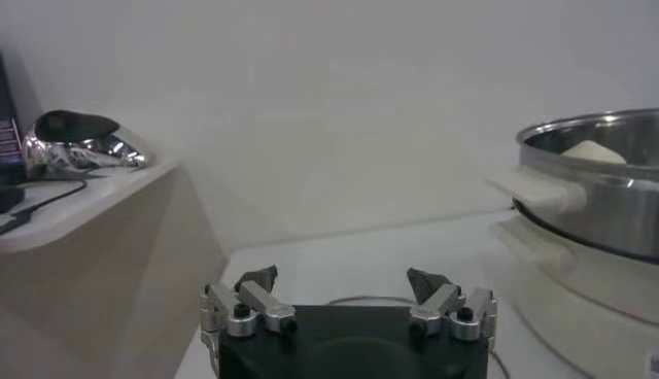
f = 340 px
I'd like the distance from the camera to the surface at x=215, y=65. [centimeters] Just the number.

60.1

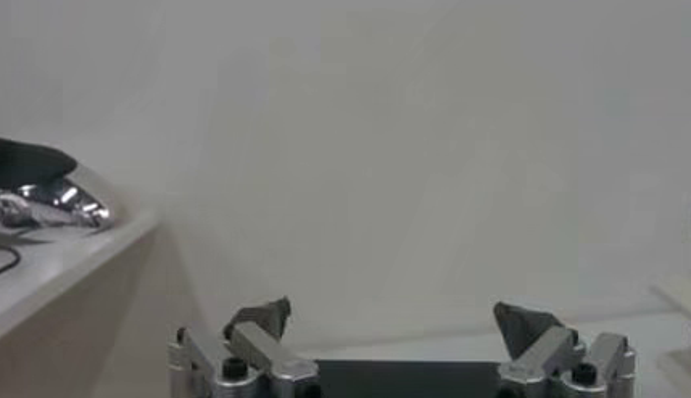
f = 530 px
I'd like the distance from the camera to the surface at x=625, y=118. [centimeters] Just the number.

61.4

